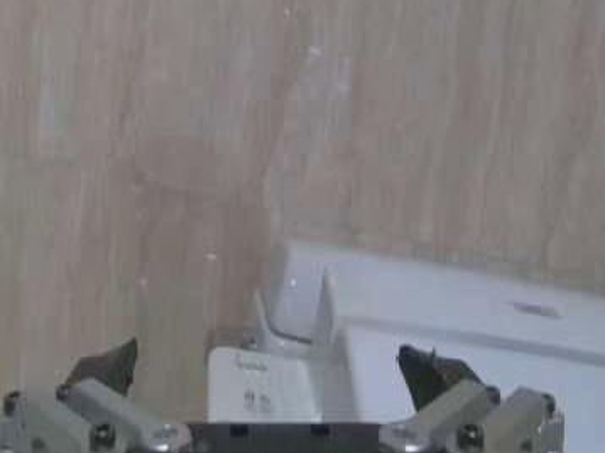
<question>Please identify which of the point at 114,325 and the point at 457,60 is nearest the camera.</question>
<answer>the point at 114,325</answer>
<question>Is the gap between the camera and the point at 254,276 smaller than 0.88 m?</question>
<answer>yes</answer>
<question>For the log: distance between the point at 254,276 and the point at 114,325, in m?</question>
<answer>0.172 m</answer>
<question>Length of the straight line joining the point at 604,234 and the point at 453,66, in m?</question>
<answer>0.277 m</answer>
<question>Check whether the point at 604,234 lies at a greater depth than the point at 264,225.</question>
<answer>yes</answer>
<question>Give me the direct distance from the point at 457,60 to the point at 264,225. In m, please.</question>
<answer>0.297 m</answer>
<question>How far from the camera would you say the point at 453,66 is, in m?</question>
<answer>0.718 m</answer>
